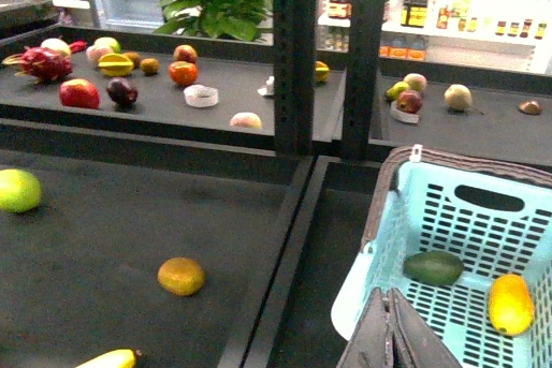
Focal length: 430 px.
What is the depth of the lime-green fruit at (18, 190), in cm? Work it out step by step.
Actual size ≈ 8.3 cm
Endpoints: (18, 168), (18, 212)
Apparent size = 212 - 168 = 44 px
Distance = focal length × actual size / apparent size = 430 × 8.3 / 44 = 81.1 cm
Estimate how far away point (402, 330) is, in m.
0.082
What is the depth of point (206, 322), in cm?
63.9
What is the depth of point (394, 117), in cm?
132.5
